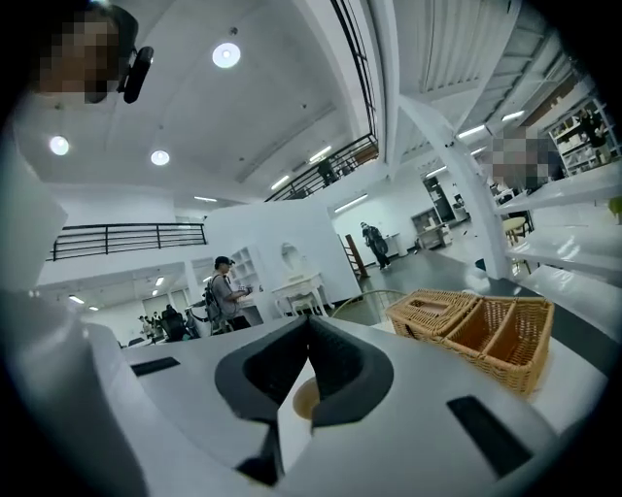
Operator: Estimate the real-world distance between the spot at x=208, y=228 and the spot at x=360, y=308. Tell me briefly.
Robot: 4.71 m or so.
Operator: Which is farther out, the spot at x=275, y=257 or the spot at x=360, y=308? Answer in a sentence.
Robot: My answer is the spot at x=275, y=257.
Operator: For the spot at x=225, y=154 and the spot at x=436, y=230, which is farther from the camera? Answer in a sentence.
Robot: The spot at x=225, y=154 is farther.
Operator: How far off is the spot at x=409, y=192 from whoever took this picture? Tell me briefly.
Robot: About 4.07 m.
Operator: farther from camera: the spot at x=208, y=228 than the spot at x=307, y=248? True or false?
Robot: true
